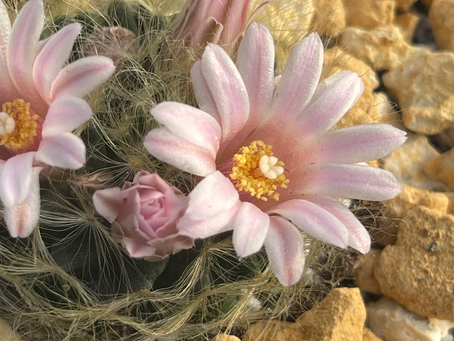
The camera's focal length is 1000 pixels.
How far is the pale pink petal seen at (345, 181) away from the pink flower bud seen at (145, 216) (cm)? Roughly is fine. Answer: roughly 2 cm
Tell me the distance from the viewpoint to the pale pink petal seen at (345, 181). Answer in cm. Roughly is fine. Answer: roughly 10 cm
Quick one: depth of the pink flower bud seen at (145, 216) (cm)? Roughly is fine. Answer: roughly 10 cm
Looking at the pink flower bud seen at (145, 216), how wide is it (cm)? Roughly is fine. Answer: roughly 1 cm
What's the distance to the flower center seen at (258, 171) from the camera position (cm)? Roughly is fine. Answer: roughly 11 cm
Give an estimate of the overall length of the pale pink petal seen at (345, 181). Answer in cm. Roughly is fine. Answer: roughly 1 cm
